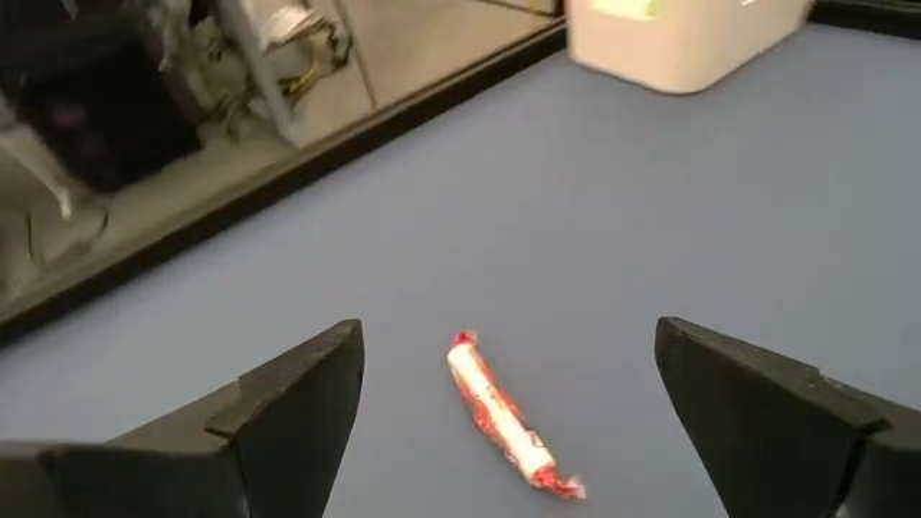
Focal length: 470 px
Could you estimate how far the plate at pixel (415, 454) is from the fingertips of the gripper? no plate in view
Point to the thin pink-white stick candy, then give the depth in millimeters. (500, 428), 177 mm
